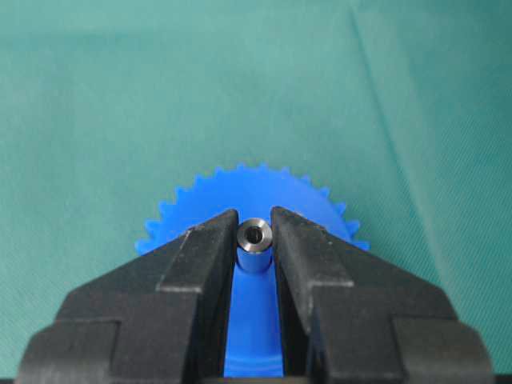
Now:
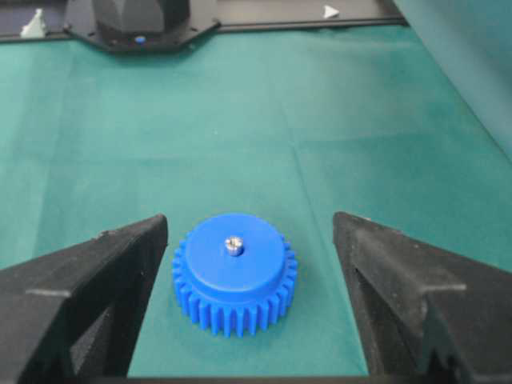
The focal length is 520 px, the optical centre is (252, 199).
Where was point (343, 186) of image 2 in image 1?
[444, 77]
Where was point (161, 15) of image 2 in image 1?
out of view
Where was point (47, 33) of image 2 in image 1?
out of view
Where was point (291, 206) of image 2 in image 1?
[347, 125]
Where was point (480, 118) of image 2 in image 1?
out of view
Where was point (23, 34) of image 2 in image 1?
out of view
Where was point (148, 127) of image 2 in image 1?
out of view
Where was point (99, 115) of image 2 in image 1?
out of view
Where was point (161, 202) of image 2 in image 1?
[99, 122]
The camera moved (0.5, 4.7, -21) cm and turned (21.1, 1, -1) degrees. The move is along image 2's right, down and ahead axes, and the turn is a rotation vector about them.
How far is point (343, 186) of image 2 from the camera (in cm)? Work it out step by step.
Match in image 1: (444, 77)
Lens distortion: small
With the camera's turn undone = (444, 77) rotated by (-21.1, -1, 1) degrees = (431, 274)
Disparity in x = 431 - 343 = 88 px
Pixels from centre = 431 - 252 = 179 px
Depth = (focal length · move right - pixels from centre · move ahead) / disparity = (520 · 0.5 - 179 · (-21)) / 88 = (260 - (-3759)) / 88 = 4019 / 88 = 45.7 cm
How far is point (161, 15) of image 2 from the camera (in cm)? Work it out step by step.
Match in image 1: out of view, so can't triangulate
Depth ≈ 60.5 cm
